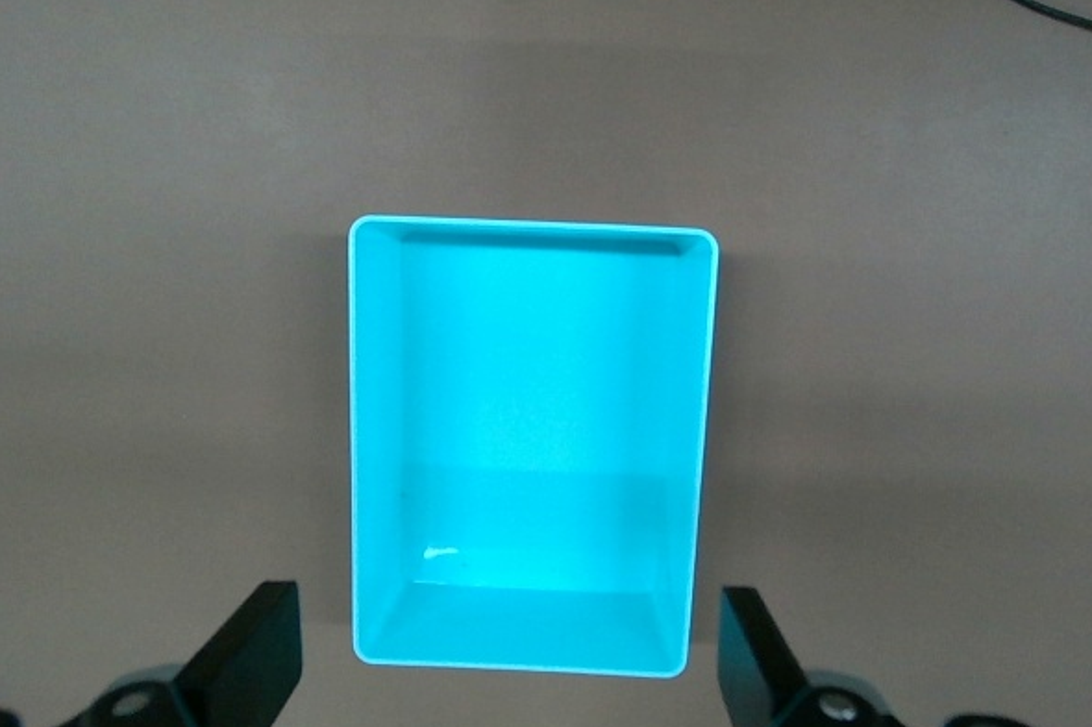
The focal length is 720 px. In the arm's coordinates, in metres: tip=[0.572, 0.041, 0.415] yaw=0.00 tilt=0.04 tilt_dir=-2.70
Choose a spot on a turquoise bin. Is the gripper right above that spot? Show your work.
Turquoise bin: pixel (532, 356)
Where the gripper would land: (562, 350)
Offset right in the image ≈ -0.023 m
Offset up in the image ≈ -0.004 m
Image right, in the arm's axes = (cos(yaw), sin(yaw)) = (cos(0.00), sin(0.00)) = (1.000, 0.000)
Image up, in the arm's axes = (-sin(yaw), cos(yaw)) = (0.000, 1.000)
Move = offset right · image right + offset up · image up = -0.023 · (1.000, 0.000) + (-0.004) · (0.000, 1.000) = (-0.023, -0.004) m
Goal = tip + move = (0.572, 0.041) + (-0.023, -0.004) = (0.549, 0.037) m
Distance to move = √((-0.023)² + (-0.004)²) = 0.023 m
Lined up (within 0.02 m)? 0.023 ≥ 0.02, so no
